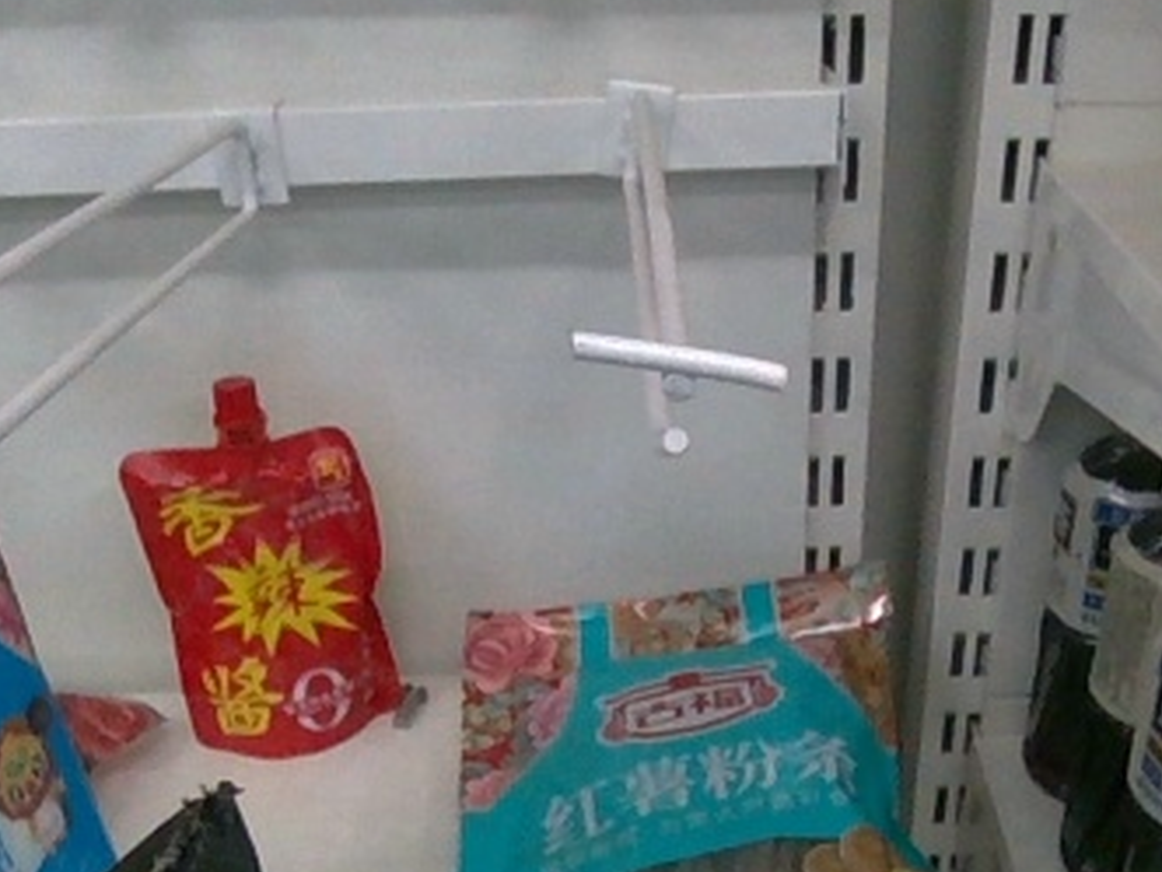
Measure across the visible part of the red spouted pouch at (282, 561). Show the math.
True size ≈ 9.4 cm
Endpoints: (161, 596), (380, 533)
Size in the image = √((380 − 161)² + (596 − 533)²) = 228 px
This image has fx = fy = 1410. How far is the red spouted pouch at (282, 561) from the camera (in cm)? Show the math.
Distance from the camera = focal length × true size / size in the image = 1410 × 9.4 / 228 = 58.1 cm
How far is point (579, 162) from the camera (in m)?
0.546
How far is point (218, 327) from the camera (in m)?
0.589
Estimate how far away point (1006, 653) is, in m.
0.718
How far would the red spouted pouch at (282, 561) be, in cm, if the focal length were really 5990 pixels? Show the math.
Distance from the camera = focal length × true size / size in the image = 5990 × 9.4 / 228 = 247.0 cm
